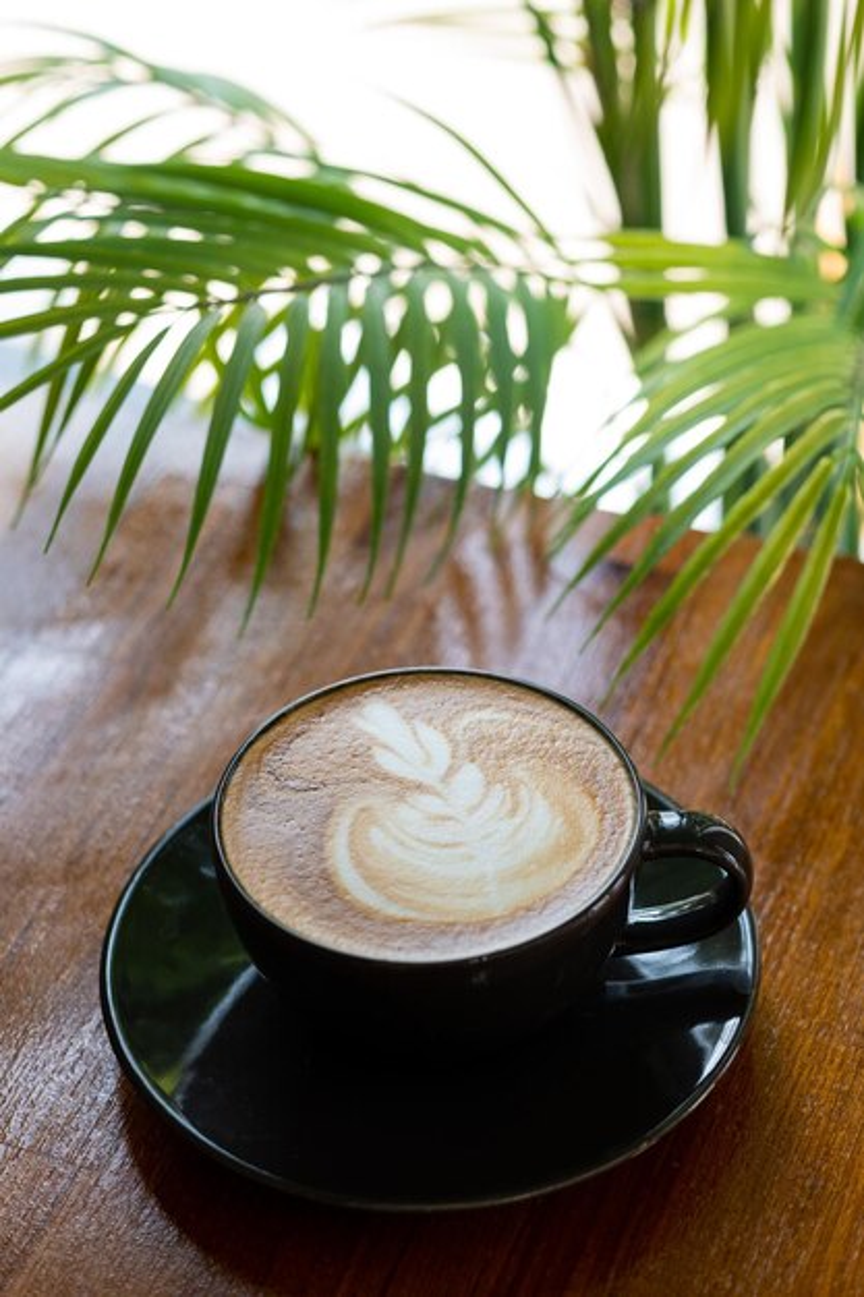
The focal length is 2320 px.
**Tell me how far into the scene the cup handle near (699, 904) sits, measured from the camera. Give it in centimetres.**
Approximately 55.8 centimetres.

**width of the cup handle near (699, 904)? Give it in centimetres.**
About 2.6 centimetres, judging by the image.

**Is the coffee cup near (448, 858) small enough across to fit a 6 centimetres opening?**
No.

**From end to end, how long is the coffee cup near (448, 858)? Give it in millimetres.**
Best guess, 125 millimetres.

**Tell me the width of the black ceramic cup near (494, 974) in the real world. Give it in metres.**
Around 0.113 metres, I'd say.

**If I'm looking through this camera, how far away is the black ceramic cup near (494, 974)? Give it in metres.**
I'd estimate 0.515 metres.

